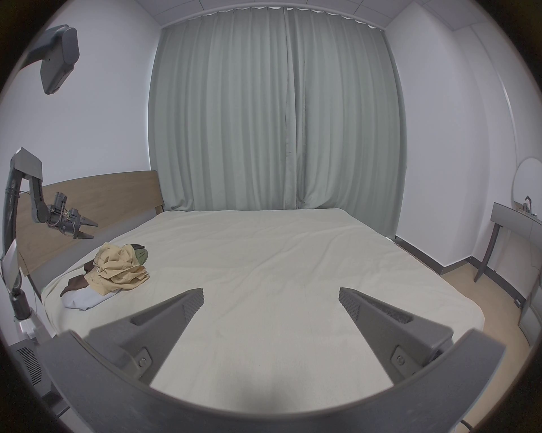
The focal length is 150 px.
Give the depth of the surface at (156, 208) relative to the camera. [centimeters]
~134.7 cm

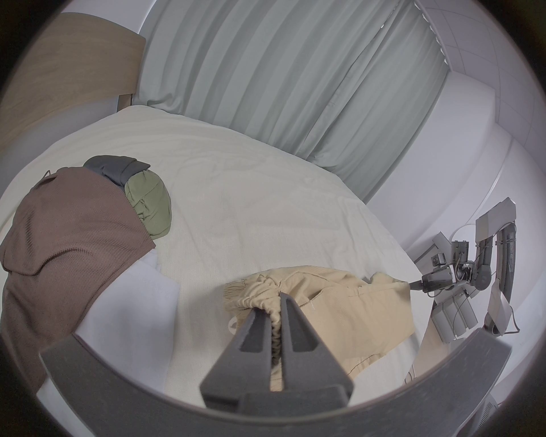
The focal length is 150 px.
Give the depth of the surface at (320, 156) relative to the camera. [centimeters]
~132.4 cm

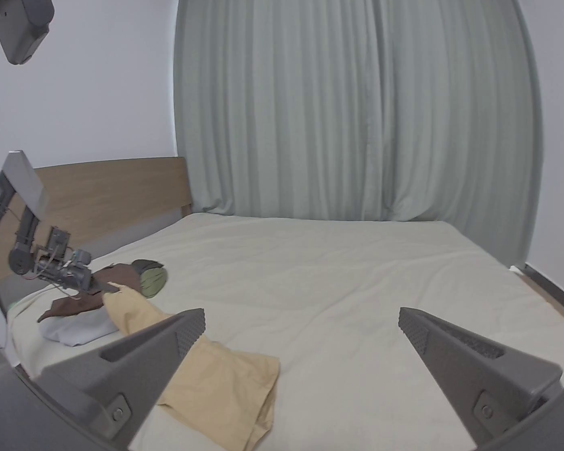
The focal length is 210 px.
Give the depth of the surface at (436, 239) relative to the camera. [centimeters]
~96.2 cm

